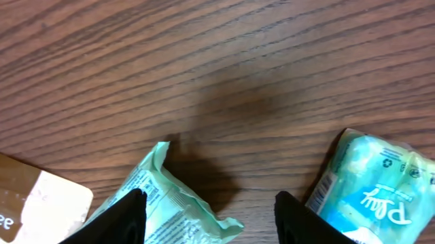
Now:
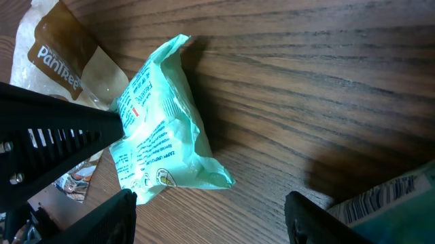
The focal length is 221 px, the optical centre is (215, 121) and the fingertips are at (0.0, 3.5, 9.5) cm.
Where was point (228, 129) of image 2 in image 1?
[214, 194]
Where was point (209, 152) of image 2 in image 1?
[216, 217]
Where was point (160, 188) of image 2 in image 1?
out of view
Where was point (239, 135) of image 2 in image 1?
[223, 195]
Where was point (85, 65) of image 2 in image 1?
[29, 194]
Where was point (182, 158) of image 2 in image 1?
[205, 230]
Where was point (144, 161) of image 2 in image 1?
out of view
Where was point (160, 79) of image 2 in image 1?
[164, 181]
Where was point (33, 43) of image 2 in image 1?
out of view
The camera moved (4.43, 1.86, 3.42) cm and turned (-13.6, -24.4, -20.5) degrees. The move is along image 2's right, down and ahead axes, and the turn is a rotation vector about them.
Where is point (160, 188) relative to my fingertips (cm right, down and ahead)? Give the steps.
Match in image 1: out of view, so can't triangulate
Depth ≈ 13.2 cm
Right of the camera = (x - centre x) * depth / focal length = (160 - 215) * 13.2 / 221 = -3.3 cm
Down from the camera = (y - centre y) * depth / focal length = (188 - 121) * 13.2 / 221 = 4.0 cm
Offset = (right, down, depth) - fingertips = (-3.3, 4.0, 13.2) - (0.0, 3.5, 9.5) = (-3.3, 0.5, 3.7) cm
Would the fingertips close on that exact spot? no
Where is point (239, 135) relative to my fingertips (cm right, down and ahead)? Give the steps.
Match in image 1: (223, 195)
Lens distortion: small
Corrected for the turn = (223, 195) rotated by (13.6, 24.4, 20.5) degrees = (301, 160)
Shift in x = 301 - 239 = 62 px
Pixels from centre = 301 - 215 = 86 px
Depth = (focal length * move right - pixels from centre * move ahead) / shift = (221 * 4.43 - 86 * 3.42) / 62 = (979.03 - 294.12) / 62 = 684.91 / 62 = 11.0 cm
Right of the camera = (x - centre x) * depth / focal length = (239 - 215) * 11.0 / 221 = 1.2 cm
Down from the camera = (y - centre y) * depth / focal length = (135 - 121) * 11.0 / 221 = 0.7 cm
Offset = (right, down, depth) - fingertips = (1.2, 0.7, 11.0) - (0.0, 3.5, 9.5) = (1.2, -2.8, 1.5) cm
Would the fingertips close on that exact spot? no
